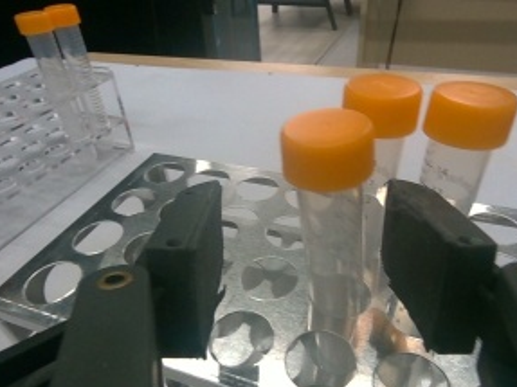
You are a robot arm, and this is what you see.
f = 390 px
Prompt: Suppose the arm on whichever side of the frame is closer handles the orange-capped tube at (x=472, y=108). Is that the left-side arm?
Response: no

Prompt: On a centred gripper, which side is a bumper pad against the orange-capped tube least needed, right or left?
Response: left

